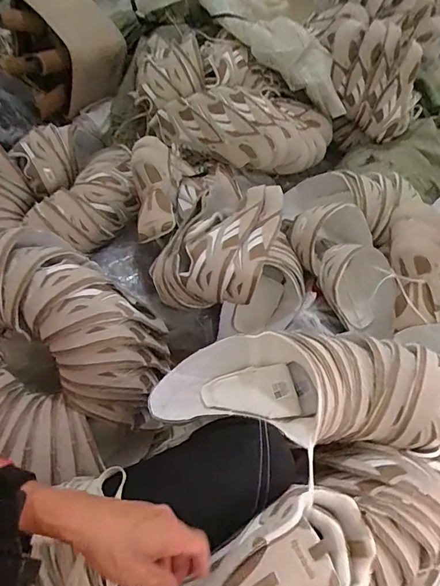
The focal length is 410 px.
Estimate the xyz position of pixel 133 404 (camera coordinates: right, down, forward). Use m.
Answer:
(-0.146, 0.190, 0.695)

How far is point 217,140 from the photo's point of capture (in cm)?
97.3

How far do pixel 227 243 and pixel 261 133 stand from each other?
1.454 ft

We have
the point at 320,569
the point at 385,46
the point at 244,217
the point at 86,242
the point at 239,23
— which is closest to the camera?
the point at 320,569

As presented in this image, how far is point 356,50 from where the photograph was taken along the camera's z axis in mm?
1110

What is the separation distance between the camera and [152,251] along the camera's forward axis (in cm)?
92.7

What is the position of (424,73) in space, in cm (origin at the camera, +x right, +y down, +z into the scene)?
(73.4, -79.0, 146.9)

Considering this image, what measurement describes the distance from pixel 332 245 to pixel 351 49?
0.574 metres

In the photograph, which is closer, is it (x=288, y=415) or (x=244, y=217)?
(x=288, y=415)

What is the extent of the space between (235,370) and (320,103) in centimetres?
93.8

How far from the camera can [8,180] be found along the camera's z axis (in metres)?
0.938

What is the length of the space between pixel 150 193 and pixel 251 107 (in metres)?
0.375

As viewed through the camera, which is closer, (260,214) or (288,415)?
(288,415)

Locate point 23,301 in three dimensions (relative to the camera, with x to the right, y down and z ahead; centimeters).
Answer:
(-31.9, 1.4, 66.3)

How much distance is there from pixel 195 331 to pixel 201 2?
1152 mm

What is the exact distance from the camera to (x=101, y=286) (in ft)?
2.211

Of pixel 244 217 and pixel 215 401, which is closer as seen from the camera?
pixel 215 401

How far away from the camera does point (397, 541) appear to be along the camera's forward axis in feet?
1.629

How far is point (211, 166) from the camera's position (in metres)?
1.017

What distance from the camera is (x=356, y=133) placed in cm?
131.7

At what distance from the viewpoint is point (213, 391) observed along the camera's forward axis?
0.602m

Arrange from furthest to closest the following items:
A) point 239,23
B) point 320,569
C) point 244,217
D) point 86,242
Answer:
point 239,23 → point 86,242 → point 244,217 → point 320,569

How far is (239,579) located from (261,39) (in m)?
1.213
